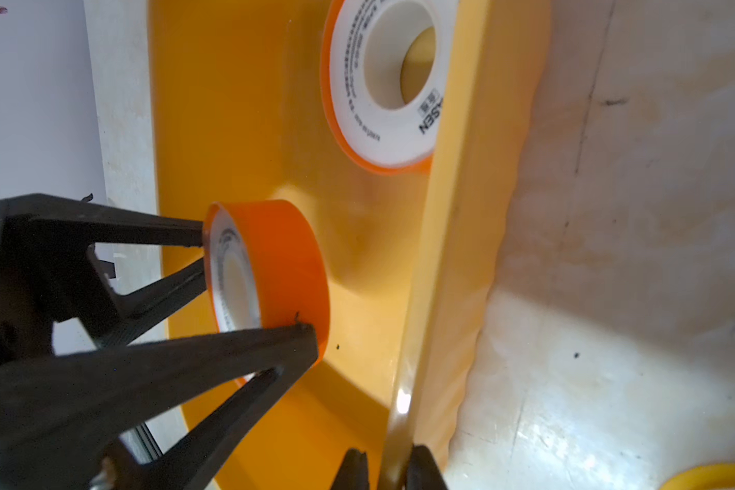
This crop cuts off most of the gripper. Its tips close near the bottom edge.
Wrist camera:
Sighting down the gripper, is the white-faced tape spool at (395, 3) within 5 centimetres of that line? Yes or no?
no
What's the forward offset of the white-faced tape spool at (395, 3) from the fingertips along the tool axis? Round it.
3 inches
